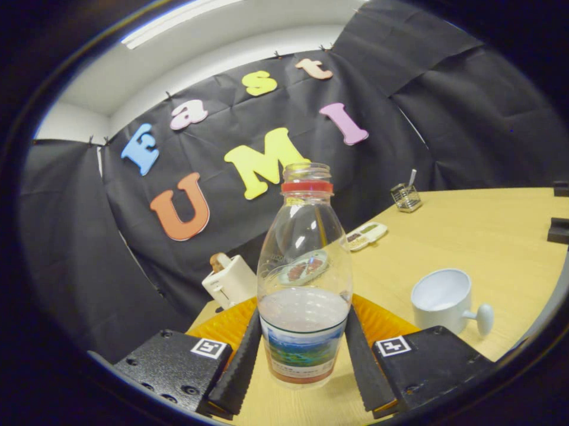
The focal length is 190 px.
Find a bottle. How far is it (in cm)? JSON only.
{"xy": [304, 290], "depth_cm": 9.8}
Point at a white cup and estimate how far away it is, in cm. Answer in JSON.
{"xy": [450, 311], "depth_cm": 13.1}
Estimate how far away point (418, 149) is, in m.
0.902
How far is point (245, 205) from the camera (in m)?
0.822
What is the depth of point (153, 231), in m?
0.764
